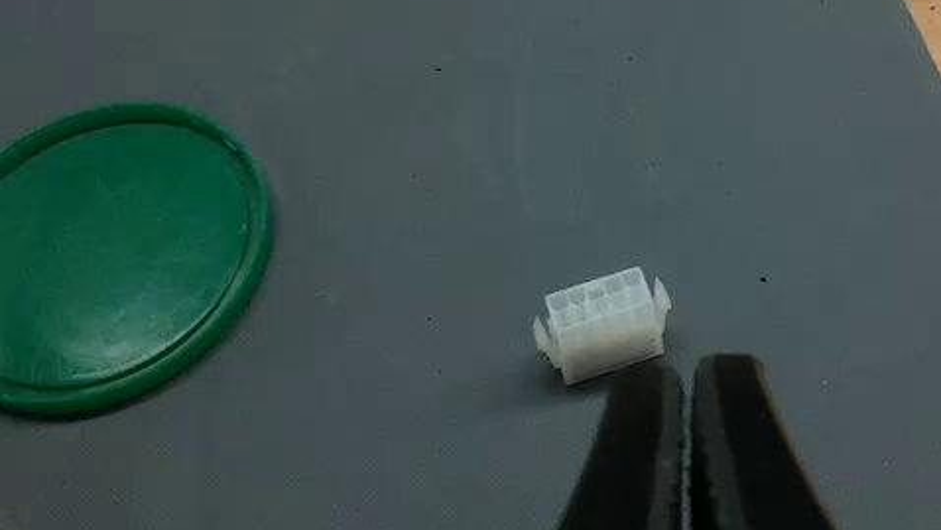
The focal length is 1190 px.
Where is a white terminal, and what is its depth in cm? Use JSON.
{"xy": [601, 326], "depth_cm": 26.2}
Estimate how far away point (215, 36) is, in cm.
34.2
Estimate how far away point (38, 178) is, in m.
0.311
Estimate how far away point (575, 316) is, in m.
0.261
